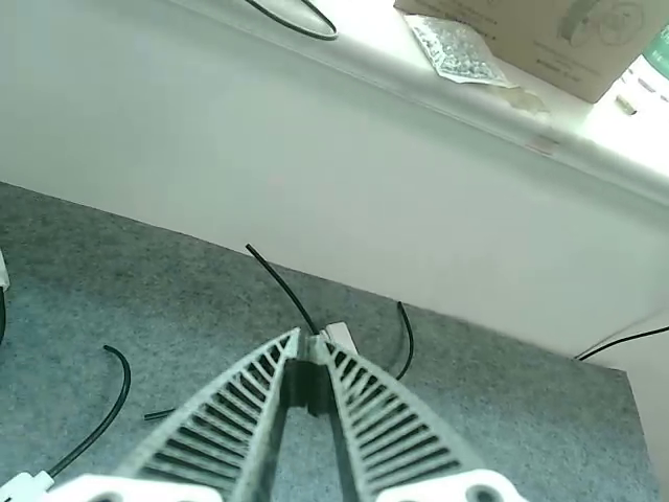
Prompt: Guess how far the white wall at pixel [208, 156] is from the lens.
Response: 41.0 cm

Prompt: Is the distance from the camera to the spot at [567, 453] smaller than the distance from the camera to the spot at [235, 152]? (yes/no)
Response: No

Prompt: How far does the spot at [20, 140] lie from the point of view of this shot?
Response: 41.3 cm

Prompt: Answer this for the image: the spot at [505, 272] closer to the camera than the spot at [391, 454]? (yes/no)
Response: No

